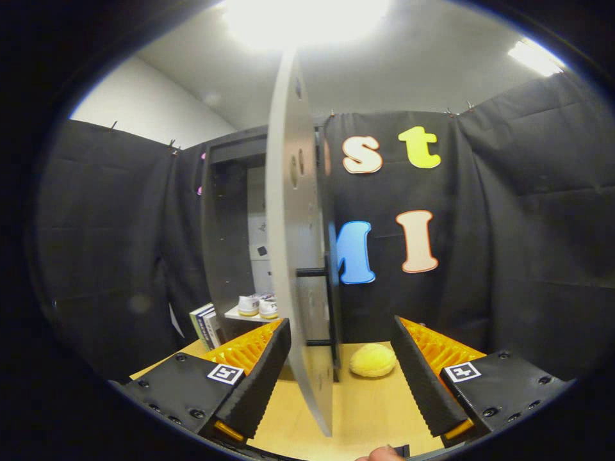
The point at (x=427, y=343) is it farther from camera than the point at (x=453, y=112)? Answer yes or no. No
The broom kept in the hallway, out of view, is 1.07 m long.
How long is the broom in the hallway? The broom in the hallway is 1.07 m long.
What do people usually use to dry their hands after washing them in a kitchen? A towel
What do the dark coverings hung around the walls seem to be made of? Black fabric
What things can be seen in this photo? Gripper fingers, a pale upright panel, colourful letters, dark curtains, a yellow rounded object, white shoes, books, ceiling lights
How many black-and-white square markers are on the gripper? Two
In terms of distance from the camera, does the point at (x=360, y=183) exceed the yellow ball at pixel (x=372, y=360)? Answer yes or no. Yes
